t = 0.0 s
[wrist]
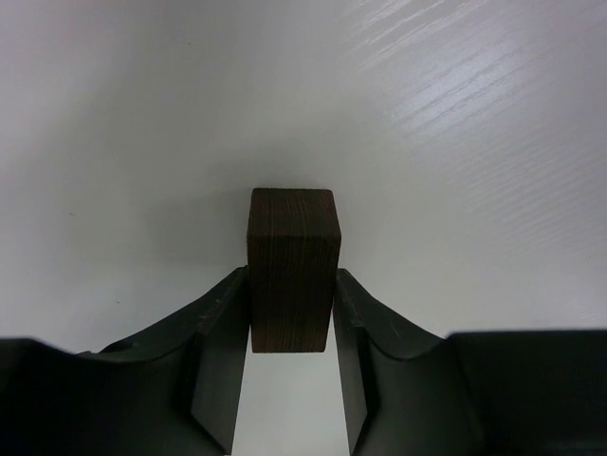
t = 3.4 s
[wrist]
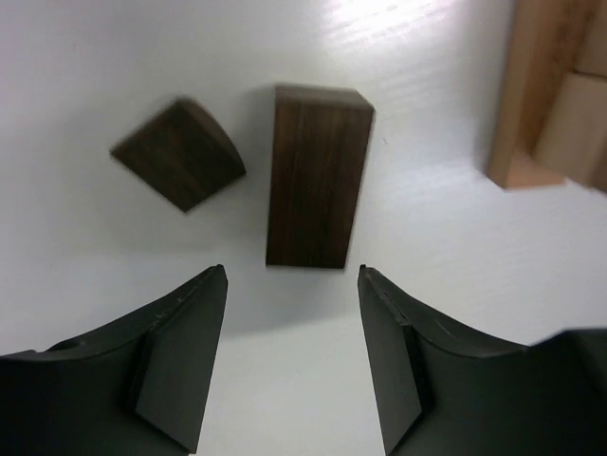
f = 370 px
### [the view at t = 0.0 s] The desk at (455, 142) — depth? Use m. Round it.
0.13 metres

